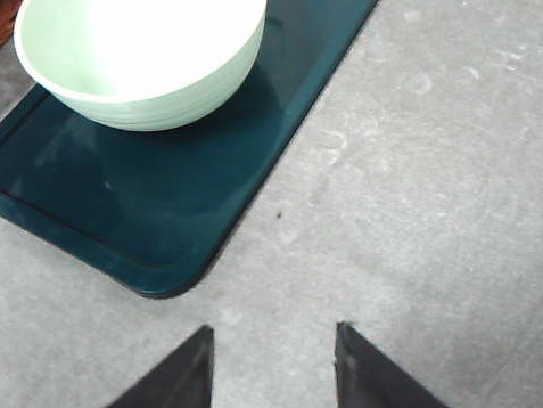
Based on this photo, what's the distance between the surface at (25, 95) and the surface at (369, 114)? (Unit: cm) The real-world distance between the surface at (25, 95) and the surface at (369, 114) is approximately 21.8 cm.
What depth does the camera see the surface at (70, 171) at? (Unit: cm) The surface at (70, 171) sits 29.8 cm from the camera.
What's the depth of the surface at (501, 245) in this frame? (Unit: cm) The surface at (501, 245) sits 25.3 cm from the camera.
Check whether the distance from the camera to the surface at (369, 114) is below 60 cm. yes
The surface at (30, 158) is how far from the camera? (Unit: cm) The surface at (30, 158) lies at roughly 30.5 cm from the camera.
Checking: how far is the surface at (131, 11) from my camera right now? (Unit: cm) The depth of the surface at (131, 11) is 32.0 cm.
